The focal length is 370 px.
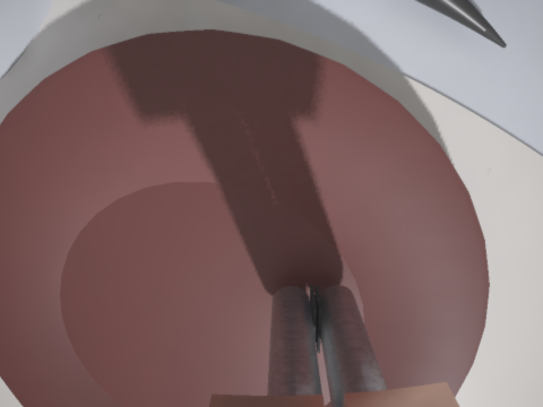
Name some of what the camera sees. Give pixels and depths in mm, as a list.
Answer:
- plate [205, 218]: 122 mm

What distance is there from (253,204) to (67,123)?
68 millimetres

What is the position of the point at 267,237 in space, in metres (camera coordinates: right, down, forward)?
(-0.001, 0.012, 0.124)

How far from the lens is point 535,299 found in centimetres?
13.6

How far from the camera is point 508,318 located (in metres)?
0.138

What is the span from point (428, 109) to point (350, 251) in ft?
0.186

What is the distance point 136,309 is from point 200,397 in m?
0.050

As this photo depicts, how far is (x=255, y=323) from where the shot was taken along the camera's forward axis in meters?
0.133

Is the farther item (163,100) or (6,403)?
(6,403)

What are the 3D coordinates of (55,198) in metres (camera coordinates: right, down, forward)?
(-0.077, -0.002, 0.115)

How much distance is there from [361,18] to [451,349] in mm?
128

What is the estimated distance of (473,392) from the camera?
0.493ft

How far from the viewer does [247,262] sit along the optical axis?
126 millimetres

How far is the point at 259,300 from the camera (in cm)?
13.0

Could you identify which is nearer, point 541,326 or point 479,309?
point 479,309

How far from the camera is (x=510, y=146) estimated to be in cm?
11.8

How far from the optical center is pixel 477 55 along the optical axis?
4.37 inches
